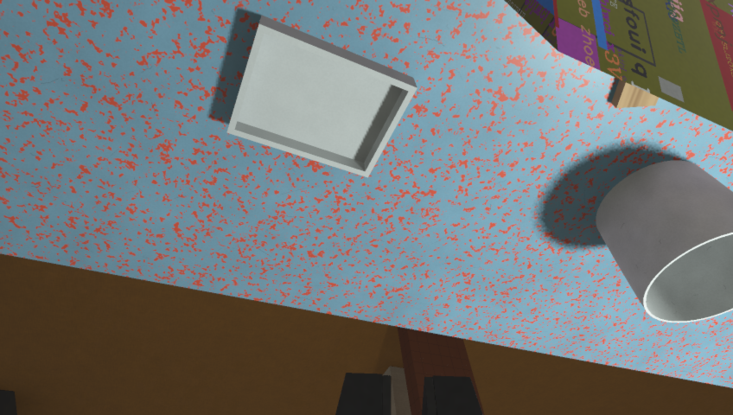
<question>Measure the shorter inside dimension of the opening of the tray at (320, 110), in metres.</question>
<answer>0.05</answer>
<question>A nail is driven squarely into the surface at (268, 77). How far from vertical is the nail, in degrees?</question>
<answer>0</answer>
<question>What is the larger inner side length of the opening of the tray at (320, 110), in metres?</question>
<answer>0.07</answer>
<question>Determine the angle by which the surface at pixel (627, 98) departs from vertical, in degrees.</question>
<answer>90</answer>
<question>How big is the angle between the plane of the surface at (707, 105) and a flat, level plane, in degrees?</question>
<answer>63</answer>
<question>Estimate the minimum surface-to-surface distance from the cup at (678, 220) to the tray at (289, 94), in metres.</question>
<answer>0.14</answer>
